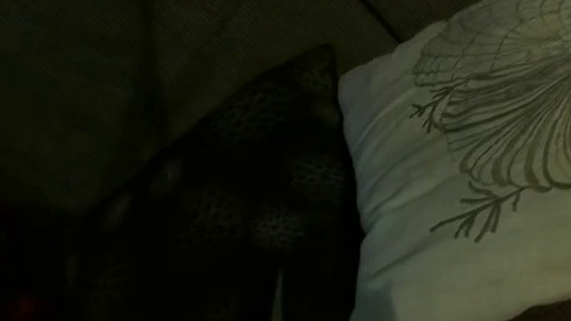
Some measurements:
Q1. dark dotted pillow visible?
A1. Yes

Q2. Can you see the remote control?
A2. No

